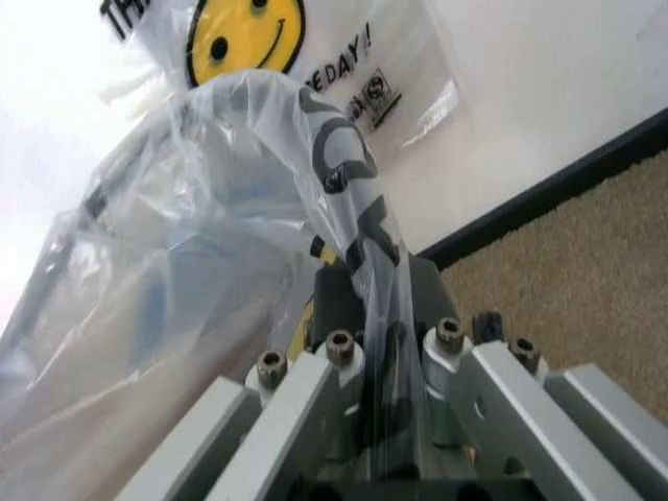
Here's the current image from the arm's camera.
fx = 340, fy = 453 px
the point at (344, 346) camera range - 9 cm
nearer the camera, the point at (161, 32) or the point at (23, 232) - the point at (161, 32)
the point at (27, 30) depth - 34 cm
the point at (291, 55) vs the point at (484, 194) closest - the point at (291, 55)
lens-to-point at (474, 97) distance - 39 cm
